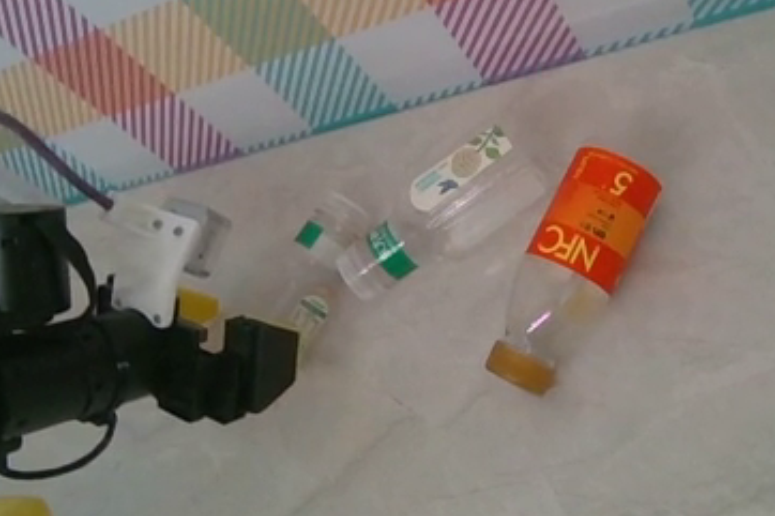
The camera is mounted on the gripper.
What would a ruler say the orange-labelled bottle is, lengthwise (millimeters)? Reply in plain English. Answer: Around 148 mm long.
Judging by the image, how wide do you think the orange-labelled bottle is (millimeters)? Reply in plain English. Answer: About 57 mm across.
